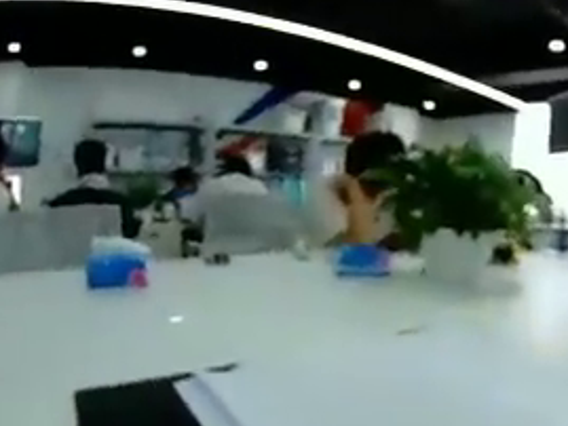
Input: Pick the nearer of the spot at pixel (476, 277) and the spot at pixel (252, 144).
Output: The spot at pixel (476, 277)
Input: Camera distance of the potted plant at pixel (452, 205)?
Output: 82.8 cm
Input: Checking: how far is the blue tissue box at pixel (119, 262) from my camera right now?
Output: 85.9 cm
Input: Of the spot at pixel (522, 184) and the spot at pixel (146, 397), which sits deeper in the scene?
Output: The spot at pixel (522, 184)
Input: Could you estimate how far the spot at pixel (108, 241) is from the camera?
Output: 88.6 cm
Input: Quick check: how far is the potted plant at pixel (452, 205) from the spot at pixel (275, 412)?
Output: 61.9 cm
Input: From the spot at pixel (476, 277), how far is the blue tissue box at pixel (119, 262)?
Output: 74.7 cm
Input: how far past the spot at pixel (275, 412) is the spot at pixel (172, 203), depth-wise
Output: 308.9 cm
